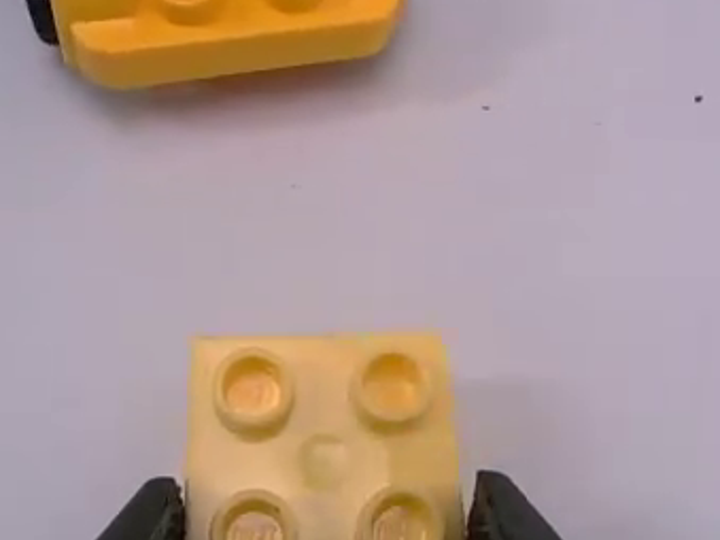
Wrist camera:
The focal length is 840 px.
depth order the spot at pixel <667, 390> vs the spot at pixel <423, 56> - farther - the spot at pixel <423, 56>
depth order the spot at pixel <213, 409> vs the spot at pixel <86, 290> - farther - the spot at pixel <86, 290>
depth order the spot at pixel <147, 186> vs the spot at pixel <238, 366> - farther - the spot at pixel <147, 186>
